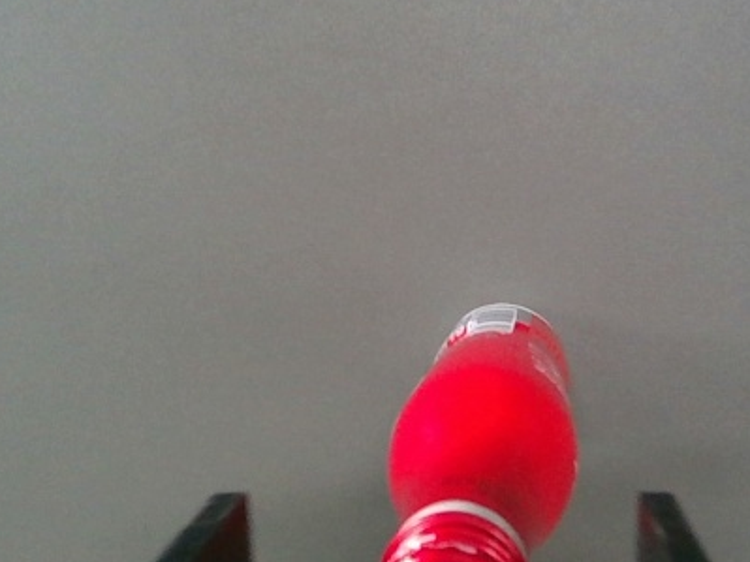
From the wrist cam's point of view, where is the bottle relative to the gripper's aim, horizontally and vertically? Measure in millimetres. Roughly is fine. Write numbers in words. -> Ten millimetres to the right / fourteen millimetres up
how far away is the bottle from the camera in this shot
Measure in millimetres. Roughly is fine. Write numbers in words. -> One hundred fifty-two millimetres
